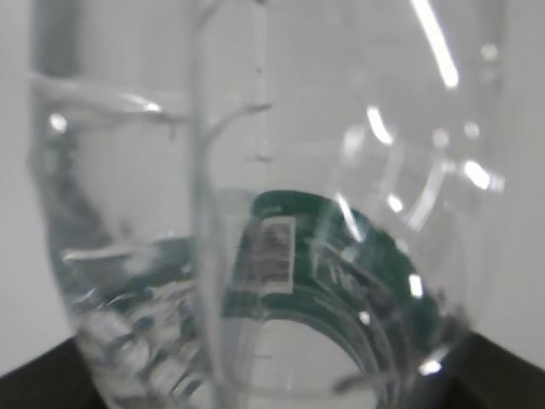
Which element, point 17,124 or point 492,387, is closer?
point 492,387

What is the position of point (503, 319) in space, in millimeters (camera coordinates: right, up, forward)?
(134, -76, 247)

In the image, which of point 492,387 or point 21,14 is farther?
point 21,14

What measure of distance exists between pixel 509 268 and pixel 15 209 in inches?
13.28

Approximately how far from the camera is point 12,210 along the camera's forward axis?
0.305 meters

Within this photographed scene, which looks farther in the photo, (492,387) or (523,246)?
(523,246)

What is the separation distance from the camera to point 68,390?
62mm

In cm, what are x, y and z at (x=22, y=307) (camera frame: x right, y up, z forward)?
(-19.1, -8.9, 31.9)

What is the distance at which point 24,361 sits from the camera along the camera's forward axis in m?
0.321

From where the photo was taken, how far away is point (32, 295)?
1.092 feet

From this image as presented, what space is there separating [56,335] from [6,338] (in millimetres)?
70

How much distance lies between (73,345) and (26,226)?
0.291 metres

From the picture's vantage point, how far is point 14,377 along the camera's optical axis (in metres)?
0.066

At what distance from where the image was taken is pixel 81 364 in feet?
0.229

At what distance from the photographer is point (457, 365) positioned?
0.234 feet

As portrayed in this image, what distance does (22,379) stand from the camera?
0.065m

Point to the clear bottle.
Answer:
(272, 170)

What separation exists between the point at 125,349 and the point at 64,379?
0.056 ft
